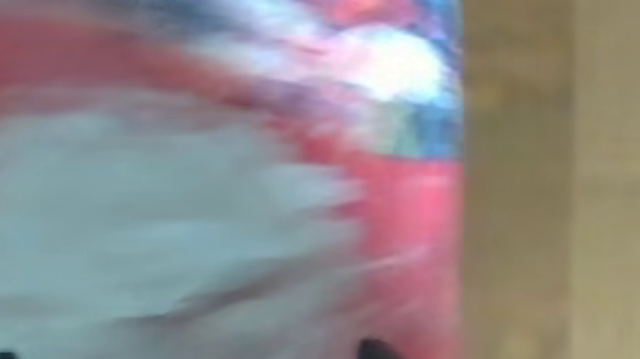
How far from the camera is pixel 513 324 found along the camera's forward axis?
0.547m

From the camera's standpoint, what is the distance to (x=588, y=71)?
65.6 cm

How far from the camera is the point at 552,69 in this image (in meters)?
0.612

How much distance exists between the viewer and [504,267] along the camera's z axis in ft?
1.741

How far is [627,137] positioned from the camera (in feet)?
2.124

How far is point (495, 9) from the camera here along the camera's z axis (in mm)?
502

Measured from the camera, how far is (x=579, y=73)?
2.164ft

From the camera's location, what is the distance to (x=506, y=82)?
1.725ft
